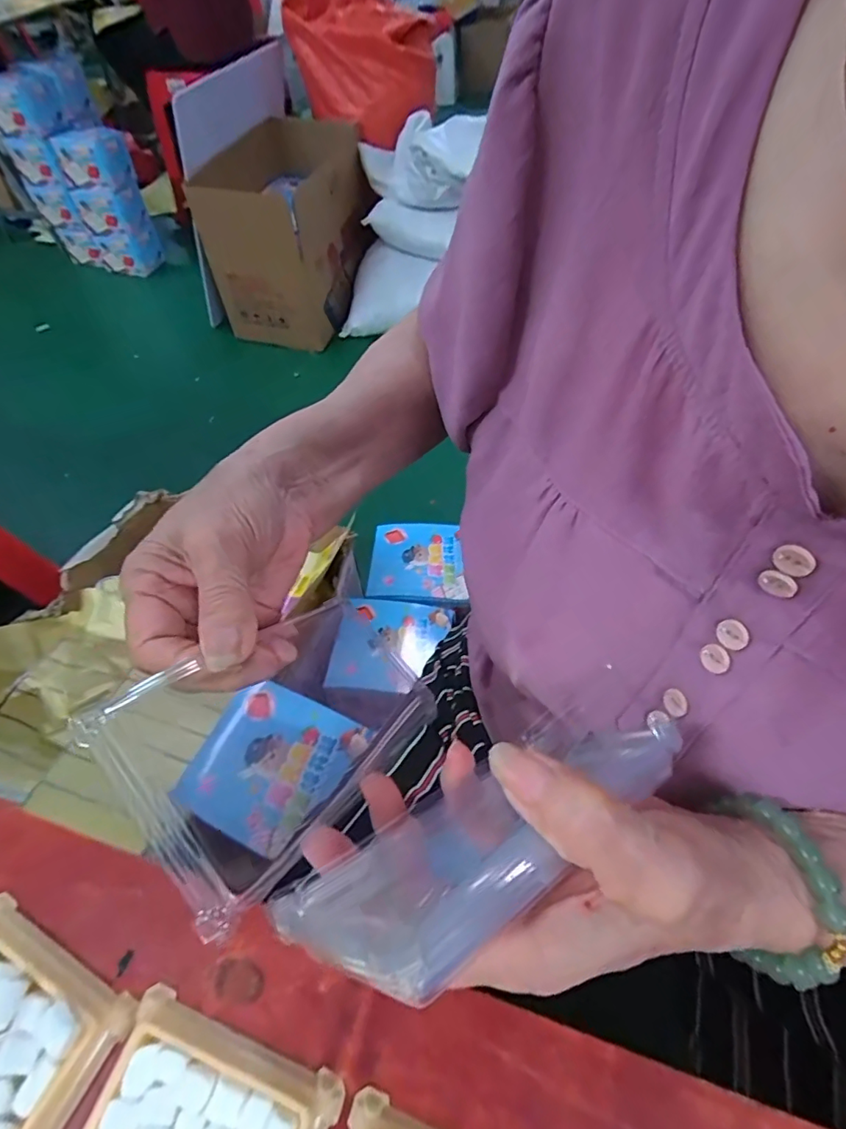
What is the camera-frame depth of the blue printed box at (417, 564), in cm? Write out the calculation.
Opposite edges: (366, 587), (466, 587)
Actual size parallel to the image plane ~ 16.1 cm
Size in pixels = 466 - 366 = 100 px
Focal length ~ 520 px
Depth = focal length * actual size / size in pixels = 520 * 16.1 / 100 = 83.7 cm
